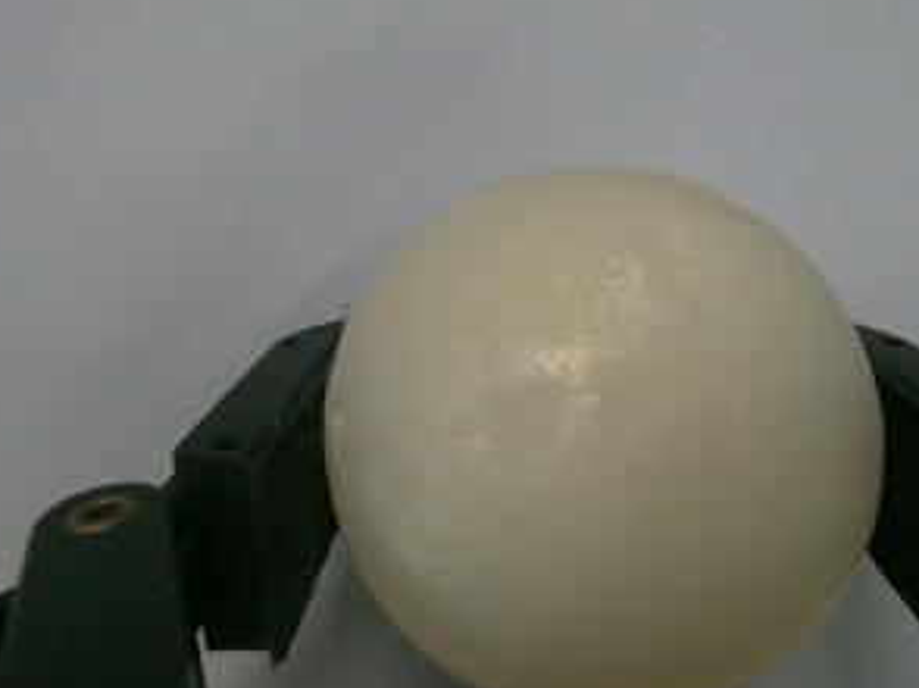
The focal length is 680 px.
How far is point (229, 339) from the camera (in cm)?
11.6
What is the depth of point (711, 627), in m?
0.066
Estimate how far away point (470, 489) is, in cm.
6.7
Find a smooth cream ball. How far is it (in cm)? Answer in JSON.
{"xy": [601, 411], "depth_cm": 6.7}
